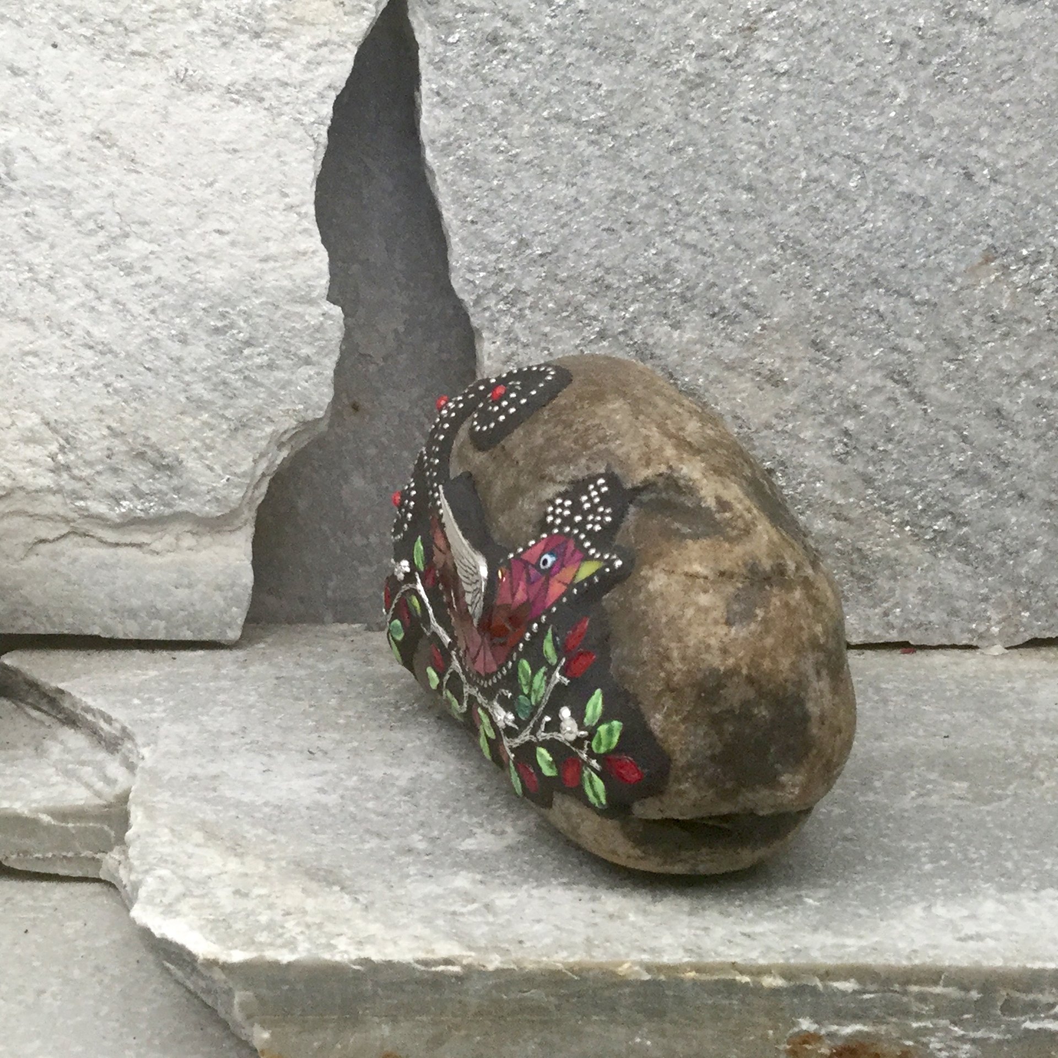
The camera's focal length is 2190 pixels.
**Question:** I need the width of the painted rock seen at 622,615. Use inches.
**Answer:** approx. 3.7 inches

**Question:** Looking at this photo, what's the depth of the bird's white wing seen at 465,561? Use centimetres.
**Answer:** approx. 56.1 centimetres

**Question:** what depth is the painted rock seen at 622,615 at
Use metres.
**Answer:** approx. 0.517 metres

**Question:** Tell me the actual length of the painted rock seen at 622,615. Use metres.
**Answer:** approx. 0.133 metres

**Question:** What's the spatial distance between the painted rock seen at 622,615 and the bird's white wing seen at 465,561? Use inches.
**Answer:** approx. 2.3 inches

